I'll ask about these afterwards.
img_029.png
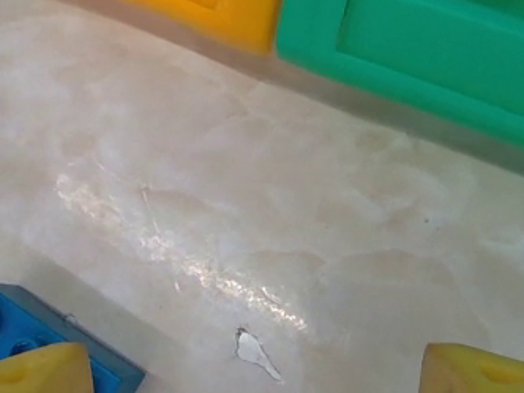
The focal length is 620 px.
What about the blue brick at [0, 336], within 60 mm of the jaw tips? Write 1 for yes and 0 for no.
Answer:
0
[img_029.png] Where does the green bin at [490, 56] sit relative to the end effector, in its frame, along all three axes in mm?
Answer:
52 mm to the right, 30 mm up, 63 mm forward
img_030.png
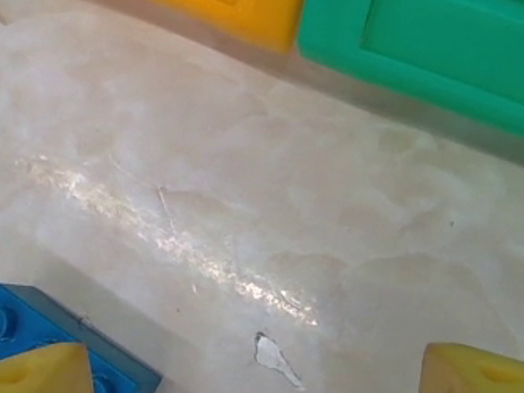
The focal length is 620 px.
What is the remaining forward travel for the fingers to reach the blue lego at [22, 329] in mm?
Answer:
~52 mm
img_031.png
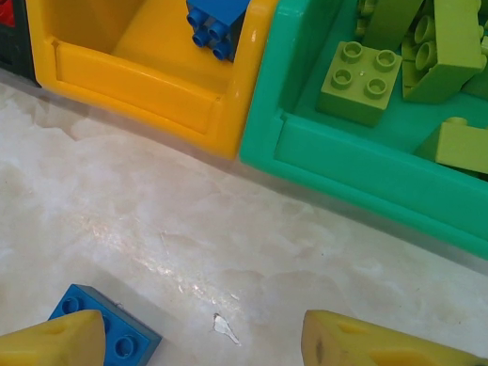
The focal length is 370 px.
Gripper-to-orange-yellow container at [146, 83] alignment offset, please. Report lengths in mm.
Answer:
26 mm to the left, 41 mm up
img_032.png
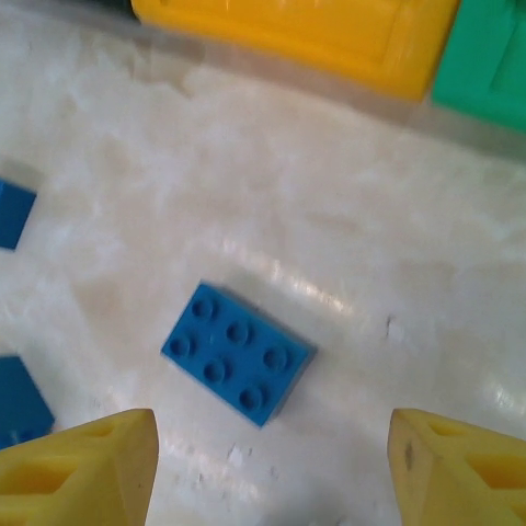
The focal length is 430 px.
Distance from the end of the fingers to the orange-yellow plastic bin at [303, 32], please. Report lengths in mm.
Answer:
~125 mm
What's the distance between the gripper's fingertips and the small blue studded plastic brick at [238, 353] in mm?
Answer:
~60 mm
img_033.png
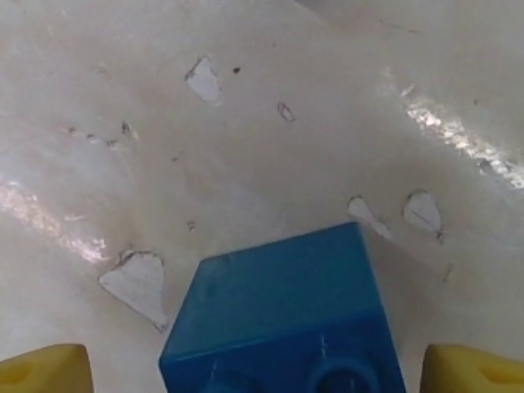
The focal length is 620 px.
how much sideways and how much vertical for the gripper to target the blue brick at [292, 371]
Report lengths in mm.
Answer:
5 mm to the right, 9 mm up
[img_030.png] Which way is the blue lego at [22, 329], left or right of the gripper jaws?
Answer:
Left
